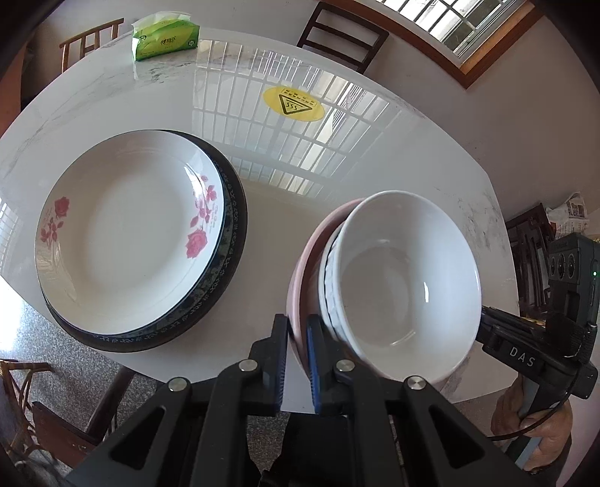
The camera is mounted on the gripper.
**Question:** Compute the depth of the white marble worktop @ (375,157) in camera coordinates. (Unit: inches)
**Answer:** 12.0 in

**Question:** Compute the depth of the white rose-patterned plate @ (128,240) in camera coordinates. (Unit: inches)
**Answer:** 5.8 in

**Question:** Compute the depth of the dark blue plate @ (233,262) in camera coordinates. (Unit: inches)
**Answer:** 6.2 in

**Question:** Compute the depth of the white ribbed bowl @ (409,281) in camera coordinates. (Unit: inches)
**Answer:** 6.0 in

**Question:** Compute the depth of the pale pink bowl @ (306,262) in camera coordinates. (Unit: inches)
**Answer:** 4.7 in

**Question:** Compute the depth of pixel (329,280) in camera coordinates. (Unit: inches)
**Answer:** 4.2 in

